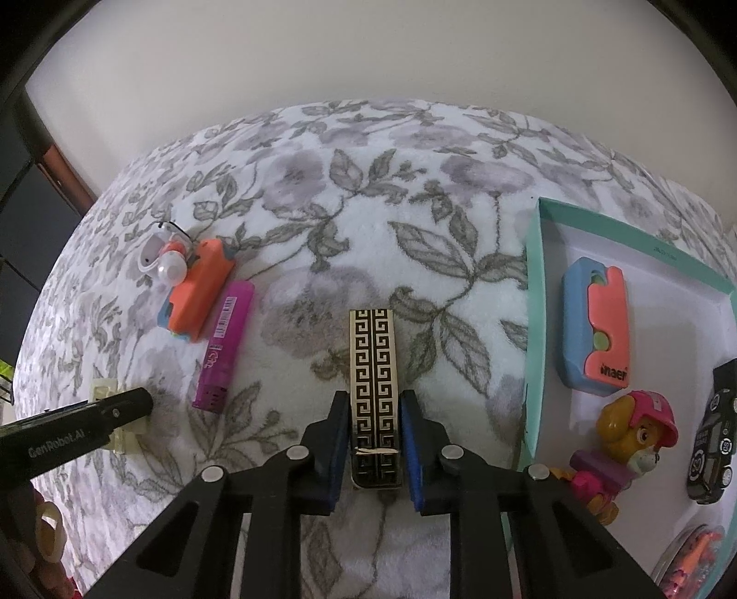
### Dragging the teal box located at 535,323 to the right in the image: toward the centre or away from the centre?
Away from the centre.

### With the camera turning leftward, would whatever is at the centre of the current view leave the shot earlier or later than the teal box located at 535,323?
Later.

